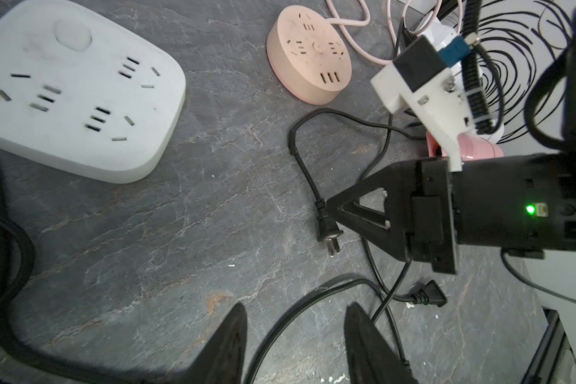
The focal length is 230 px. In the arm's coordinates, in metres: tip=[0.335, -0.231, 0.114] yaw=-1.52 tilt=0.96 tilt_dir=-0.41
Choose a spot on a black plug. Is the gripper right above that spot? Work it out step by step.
Black plug: at (329, 230)
Spot straight below the gripper: (224, 291)
Error right in the image ≈ 0.095 m
Error up in the image ≈ 0.049 m
Image right, in the arm's axes = (cos(yaw), sin(yaw)) = (cos(-1.52), sin(-1.52)) = (0.051, -0.999)
Image up, in the arm's axes = (-sin(yaw), cos(yaw)) = (0.999, 0.051)
Move = error right × image right + error up × image up = 0.095 × (0.051, -0.999) + 0.049 × (0.999, 0.051) = (0.054, -0.092) m
Goal = tip + move = (0.335, -0.231) + (0.054, -0.092) = (0.389, -0.323) m
Distance to move = √(0.054² + (-0.092)²) = 0.107 m
Lined up (within 0.02 m)? 0.107 ≥ 0.02, so no
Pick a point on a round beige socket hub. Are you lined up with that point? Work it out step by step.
Round beige socket hub: at (308, 55)
Spot straight below the gripper: (224, 291)
Error right in the image ≈ 0.062 m
Error up in the image ≈ 0.229 m
Image right, in the arm's axes = (cos(yaw), sin(yaw)) = (cos(-1.52), sin(-1.52)) = (0.051, -0.999)
Image up, in the arm's axes = (-sin(yaw), cos(yaw)) = (0.999, 0.051)
Move = error right × image right + error up × image up = 0.062 × (0.051, -0.999) + 0.229 × (0.999, 0.051) = (0.232, -0.050) m
Goal = tip + move = (0.335, -0.231) + (0.232, -0.050) = (0.567, -0.281) m
Distance to move = √(0.232² + (-0.050)²) = 0.237 m
Lined up (within 0.02 m)? 0.237 ≥ 0.02, so no
